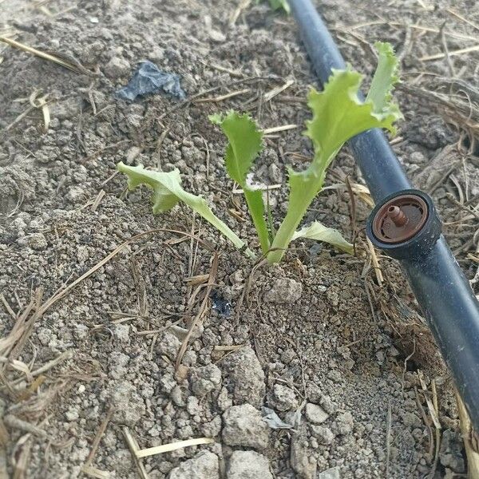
The lettuce seedling at (302, 184) — depth? Give it in centimetres.
The distance from the camera to the lettuce seedling at (302, 184) comes out to 32.5 cm.
What depth would a depth sensor at the camera report for the blue plastic fragment at (151, 83)? Give it in centimetres.
The blue plastic fragment at (151, 83) has a depth from the camera of 41.0 cm.
Estimate depth: the stone in soil at (245, 377). Give it in centimetres.
As far as I can tell, the stone in soil at (245, 377) is 32.9 cm from the camera.
Depth reading at the plant stem at (258, 216)? Give it in centimetres.
The depth at the plant stem at (258, 216) is 34.6 cm.
Check whether the distance from the camera to the green lettuce leaf at (335, 133) exceeds 13 cm.
Yes
